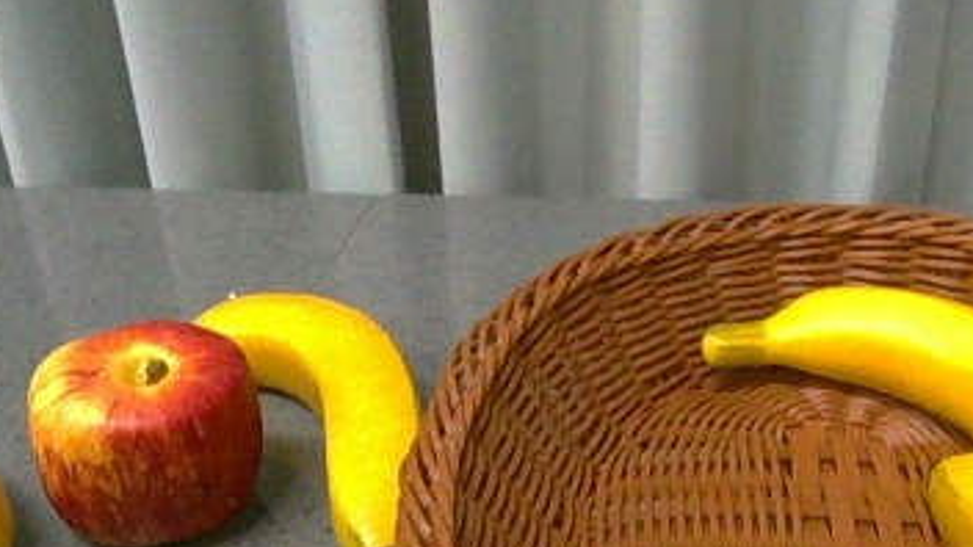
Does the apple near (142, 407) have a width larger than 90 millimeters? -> no
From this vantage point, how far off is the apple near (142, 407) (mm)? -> 337
